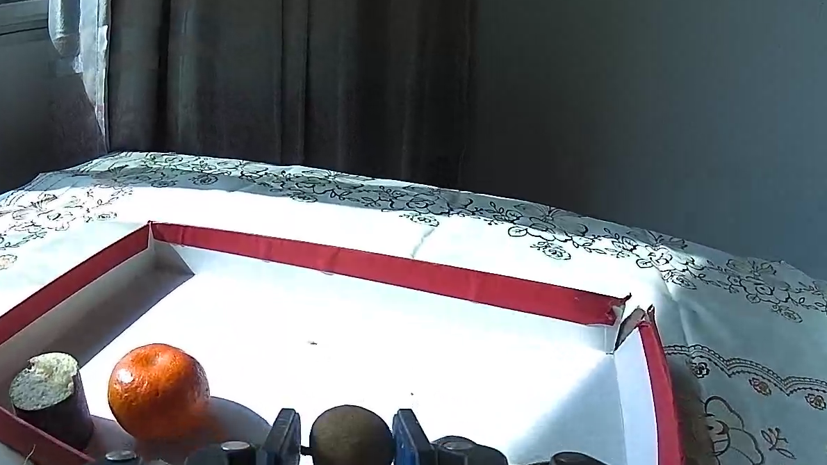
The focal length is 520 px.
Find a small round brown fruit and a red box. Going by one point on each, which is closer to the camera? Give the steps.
Small round brown fruit: at (351, 446), depth ≈ 12.4 cm
Red box: at (392, 262), depth ≈ 30.6 cm
Compare the depths: 12.4 < 30.6
Closer: small round brown fruit
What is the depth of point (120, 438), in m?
0.211
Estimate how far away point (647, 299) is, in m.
0.349
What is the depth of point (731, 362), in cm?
27.6
